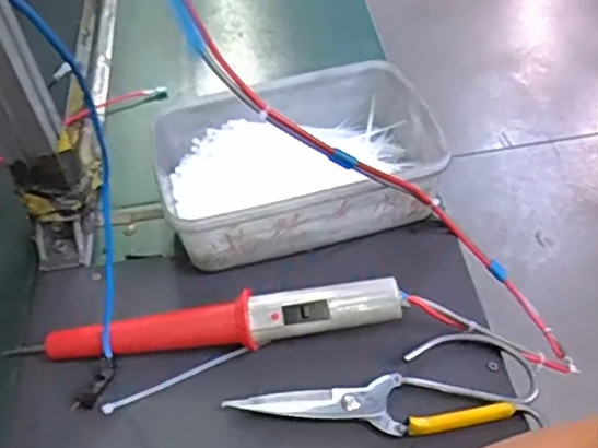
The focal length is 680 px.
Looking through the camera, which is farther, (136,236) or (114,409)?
(136,236)

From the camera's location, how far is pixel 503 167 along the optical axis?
68.28 inches

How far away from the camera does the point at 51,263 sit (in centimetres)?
56.1

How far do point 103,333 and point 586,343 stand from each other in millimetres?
1216

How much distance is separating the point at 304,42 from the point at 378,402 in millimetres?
494

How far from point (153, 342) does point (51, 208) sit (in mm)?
157

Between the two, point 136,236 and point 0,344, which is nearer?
point 0,344

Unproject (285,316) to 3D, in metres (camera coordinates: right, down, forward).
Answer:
(-0.009, 0.064, 0.470)

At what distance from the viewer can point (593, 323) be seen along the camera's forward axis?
144.5 centimetres

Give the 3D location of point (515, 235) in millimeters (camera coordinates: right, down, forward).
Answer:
(507, 27, 1579)

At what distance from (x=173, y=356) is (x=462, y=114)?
1699 millimetres

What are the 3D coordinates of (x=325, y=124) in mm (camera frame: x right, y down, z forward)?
(24, -91, 620)

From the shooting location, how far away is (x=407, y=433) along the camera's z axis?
439 millimetres

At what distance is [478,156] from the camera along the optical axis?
1.774 metres

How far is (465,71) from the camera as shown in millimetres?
2209

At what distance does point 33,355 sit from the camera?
1.645 feet

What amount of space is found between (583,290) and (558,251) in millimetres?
104

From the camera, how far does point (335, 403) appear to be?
454 millimetres

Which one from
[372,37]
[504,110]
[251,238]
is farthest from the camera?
[504,110]

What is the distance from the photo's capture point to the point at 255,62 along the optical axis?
0.780 m

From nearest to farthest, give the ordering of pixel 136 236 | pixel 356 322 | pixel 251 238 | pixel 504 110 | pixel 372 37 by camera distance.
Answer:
pixel 356 322
pixel 251 238
pixel 136 236
pixel 372 37
pixel 504 110

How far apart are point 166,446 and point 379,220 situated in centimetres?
23.2

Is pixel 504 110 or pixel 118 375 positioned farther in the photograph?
pixel 504 110
